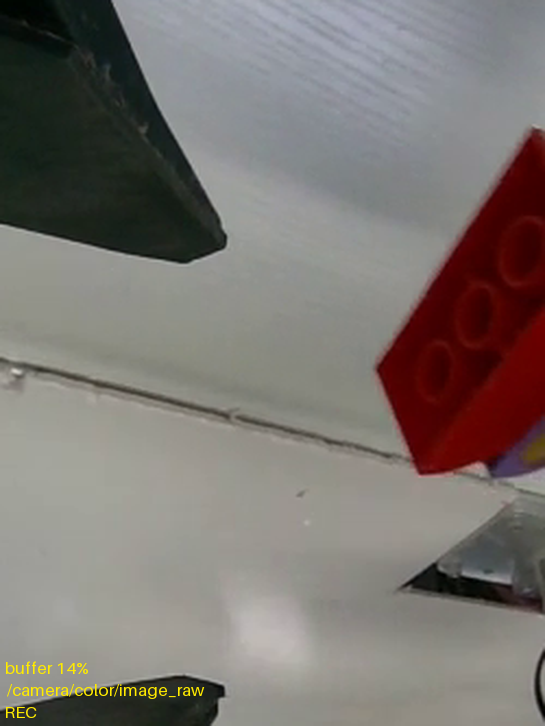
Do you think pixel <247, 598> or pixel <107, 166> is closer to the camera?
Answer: Pixel <107, 166>
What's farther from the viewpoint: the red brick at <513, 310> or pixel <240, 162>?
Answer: Pixel <240, 162>
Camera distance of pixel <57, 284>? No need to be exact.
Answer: 14 inches
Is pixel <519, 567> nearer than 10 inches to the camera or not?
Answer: No
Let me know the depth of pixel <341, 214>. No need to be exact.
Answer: 13 inches
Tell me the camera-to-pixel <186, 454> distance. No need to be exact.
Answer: 17 inches
